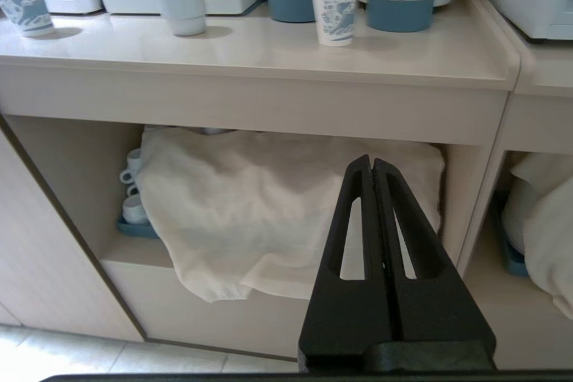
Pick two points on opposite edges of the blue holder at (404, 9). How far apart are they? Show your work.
Real size ≈ 11.4 cm
Edge pixels: (366, 9), (432, 9)
Apparent size = 432 - 366 = 66 px
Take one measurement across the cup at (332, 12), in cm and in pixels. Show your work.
Real size ≈ 6.0 cm
Edge pixels: (315, 12), (355, 12)
Apparent size = 355 - 315 = 40 px
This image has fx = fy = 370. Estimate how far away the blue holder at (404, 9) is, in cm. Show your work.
Depth = focal length × real size / apparent size = 370 × 11.4 / 66 = 63.9 cm
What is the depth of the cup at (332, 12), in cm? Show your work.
Depth = focal length × real size / apparent size = 370 × 6.0 / 40 = 55.5 cm
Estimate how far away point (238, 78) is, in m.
0.523
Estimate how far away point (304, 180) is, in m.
0.781
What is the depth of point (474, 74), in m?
0.484
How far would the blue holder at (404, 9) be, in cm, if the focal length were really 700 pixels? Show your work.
Depth = focal length × real size / apparent size = 700 × 11.4 / 66 = 120.9 cm
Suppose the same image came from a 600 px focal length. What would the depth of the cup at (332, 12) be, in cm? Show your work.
Depth = focal length × real size / apparent size = 600 × 6.0 / 40 = 90.0 cm
